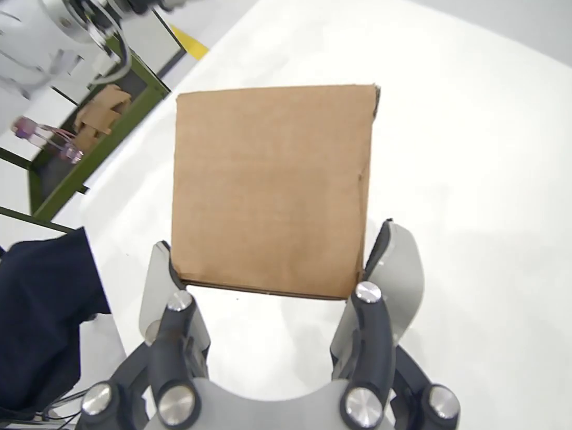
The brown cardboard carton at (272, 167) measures 75 millimeters across.
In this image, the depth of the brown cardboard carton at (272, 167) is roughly 93 millimeters.
